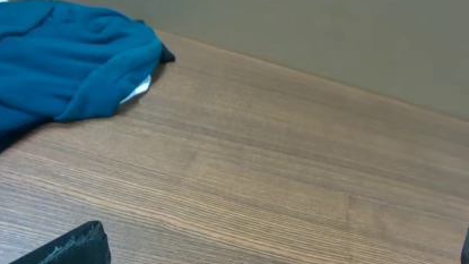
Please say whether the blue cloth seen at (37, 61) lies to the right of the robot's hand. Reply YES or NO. NO
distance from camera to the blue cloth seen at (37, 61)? About 37.1 cm
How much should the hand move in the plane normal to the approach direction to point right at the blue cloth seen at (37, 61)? Left 25.7 cm / down 4.7 cm
